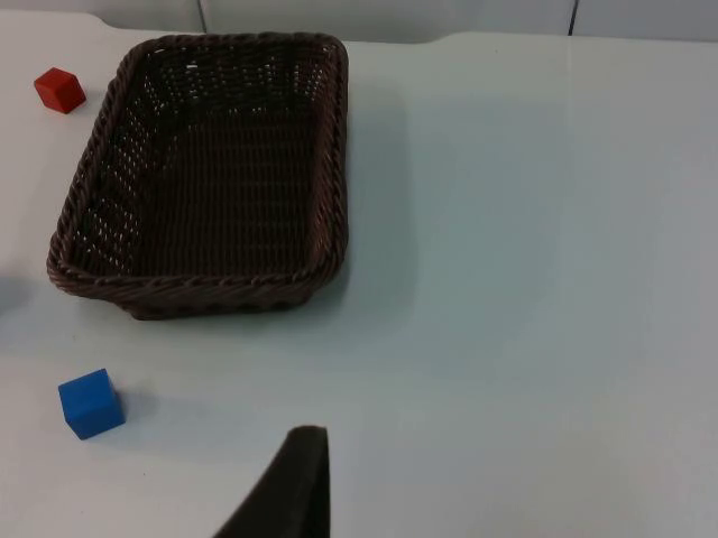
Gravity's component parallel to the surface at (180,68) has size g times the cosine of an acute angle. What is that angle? 8 deg
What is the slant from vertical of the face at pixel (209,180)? 89 deg
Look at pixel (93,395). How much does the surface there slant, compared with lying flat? 5 deg
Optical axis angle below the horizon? 48 deg
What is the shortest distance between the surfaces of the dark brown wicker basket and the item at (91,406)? 38 mm
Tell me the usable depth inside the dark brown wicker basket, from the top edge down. 65 mm
